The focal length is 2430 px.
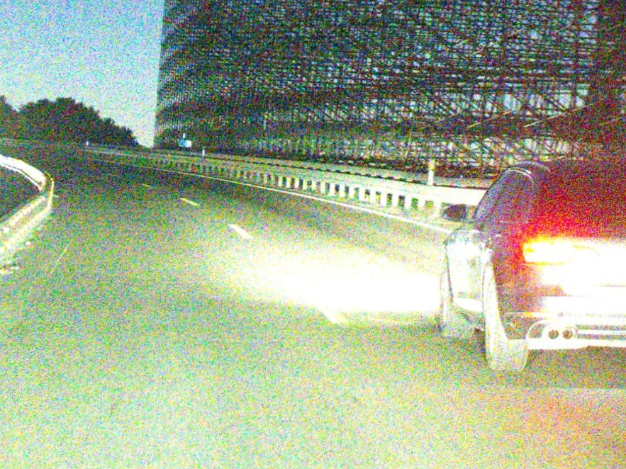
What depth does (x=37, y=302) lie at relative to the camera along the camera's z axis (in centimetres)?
2288

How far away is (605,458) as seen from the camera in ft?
40.7

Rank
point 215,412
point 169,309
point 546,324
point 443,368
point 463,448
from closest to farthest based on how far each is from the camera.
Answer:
1. point 463,448
2. point 215,412
3. point 546,324
4. point 443,368
5. point 169,309

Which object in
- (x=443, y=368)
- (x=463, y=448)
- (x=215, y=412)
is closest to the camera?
(x=463, y=448)

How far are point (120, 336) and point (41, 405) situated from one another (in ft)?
16.7

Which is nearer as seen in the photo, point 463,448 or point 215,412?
point 463,448

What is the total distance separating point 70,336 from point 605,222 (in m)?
5.72

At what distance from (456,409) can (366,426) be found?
1226 millimetres

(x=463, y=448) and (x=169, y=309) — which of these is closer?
(x=463, y=448)

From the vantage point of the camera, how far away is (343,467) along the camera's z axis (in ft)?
38.4

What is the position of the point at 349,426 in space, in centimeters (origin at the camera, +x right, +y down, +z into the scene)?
(20, 105, 1337)

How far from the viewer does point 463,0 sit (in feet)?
249

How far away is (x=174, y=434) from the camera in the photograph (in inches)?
508

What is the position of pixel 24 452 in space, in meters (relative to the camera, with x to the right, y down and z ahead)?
(-1.44, 1.08, 12.12)

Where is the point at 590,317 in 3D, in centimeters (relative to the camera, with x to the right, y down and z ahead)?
(167, 49, 1465)

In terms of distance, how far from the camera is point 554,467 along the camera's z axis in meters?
11.9

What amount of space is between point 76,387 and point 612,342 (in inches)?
132

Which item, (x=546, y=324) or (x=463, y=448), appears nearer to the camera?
(x=463, y=448)

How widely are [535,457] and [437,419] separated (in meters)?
1.69

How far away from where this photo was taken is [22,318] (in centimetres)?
2076

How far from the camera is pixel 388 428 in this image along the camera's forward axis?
1332 centimetres

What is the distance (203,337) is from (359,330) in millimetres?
1628

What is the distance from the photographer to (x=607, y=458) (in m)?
12.4
